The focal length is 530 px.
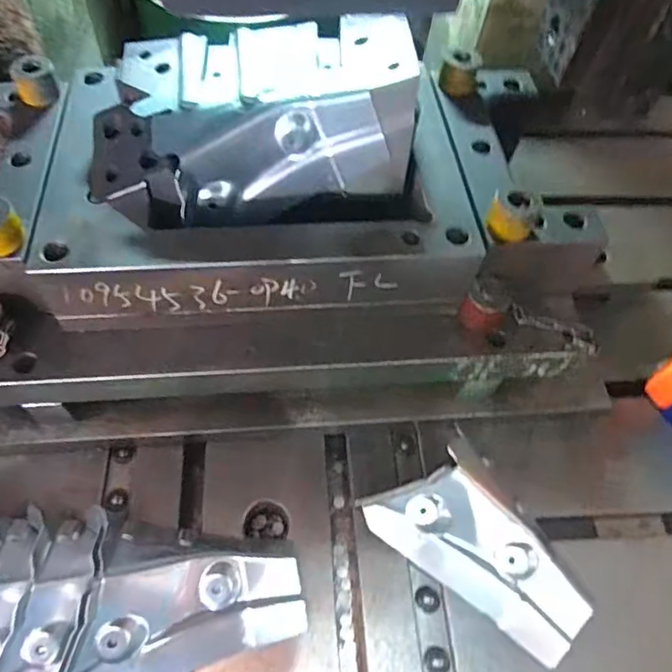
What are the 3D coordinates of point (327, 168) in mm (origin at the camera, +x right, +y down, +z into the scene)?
(-9, -152, 481)

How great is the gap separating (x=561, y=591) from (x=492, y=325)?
0.247 m

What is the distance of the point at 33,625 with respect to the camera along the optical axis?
16.15 inches

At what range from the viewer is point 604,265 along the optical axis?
0.667m

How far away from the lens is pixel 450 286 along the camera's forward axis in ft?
1.556

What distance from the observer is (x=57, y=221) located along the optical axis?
438 millimetres

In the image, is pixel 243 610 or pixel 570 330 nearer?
pixel 243 610

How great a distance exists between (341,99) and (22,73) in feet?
1.053

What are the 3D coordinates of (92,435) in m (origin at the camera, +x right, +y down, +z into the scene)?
(-0.244, 0.100, 0.517)

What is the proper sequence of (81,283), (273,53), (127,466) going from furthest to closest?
(127,466)
(273,53)
(81,283)

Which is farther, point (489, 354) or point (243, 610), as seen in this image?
point (489, 354)

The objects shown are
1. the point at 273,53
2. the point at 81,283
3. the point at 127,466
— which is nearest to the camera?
the point at 81,283

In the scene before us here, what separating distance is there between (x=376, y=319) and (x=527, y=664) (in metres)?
0.329

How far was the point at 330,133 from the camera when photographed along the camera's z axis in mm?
461

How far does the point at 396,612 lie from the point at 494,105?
52.1 cm

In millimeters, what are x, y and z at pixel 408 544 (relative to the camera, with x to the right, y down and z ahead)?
(69, 203, 521)

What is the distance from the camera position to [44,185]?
46.7 cm

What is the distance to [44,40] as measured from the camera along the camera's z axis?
808 mm

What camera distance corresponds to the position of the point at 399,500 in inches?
20.20

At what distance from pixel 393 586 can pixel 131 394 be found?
307 mm

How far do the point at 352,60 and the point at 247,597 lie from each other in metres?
0.481

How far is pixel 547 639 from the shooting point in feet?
1.564
